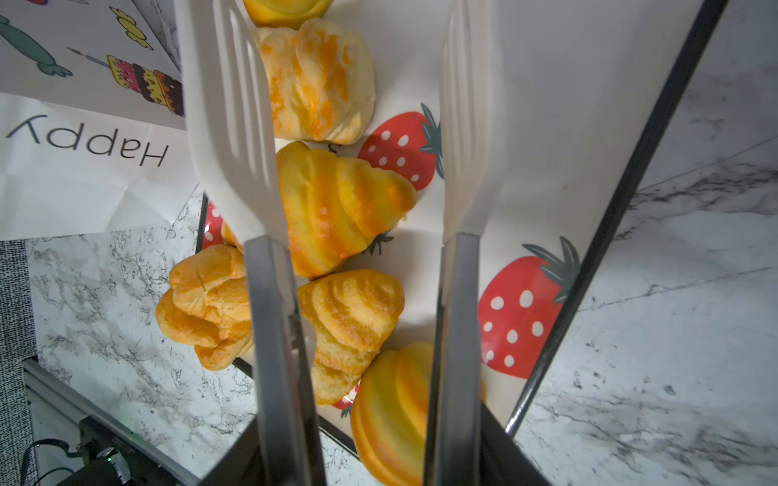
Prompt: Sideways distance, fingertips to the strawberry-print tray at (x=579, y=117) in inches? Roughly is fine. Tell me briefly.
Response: 4 in right or so.

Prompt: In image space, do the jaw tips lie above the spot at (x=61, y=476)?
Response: Yes.

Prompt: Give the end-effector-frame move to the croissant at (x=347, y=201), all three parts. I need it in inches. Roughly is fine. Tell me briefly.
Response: You'd move 1 in left, 1 in up and 3 in forward.

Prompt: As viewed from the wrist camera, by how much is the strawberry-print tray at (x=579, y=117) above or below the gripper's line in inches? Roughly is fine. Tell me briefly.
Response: Offset is 3 in up.

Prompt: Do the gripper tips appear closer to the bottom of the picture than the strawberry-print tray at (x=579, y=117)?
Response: Yes.

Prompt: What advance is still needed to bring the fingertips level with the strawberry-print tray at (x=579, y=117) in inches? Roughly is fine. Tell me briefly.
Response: About 3 in.

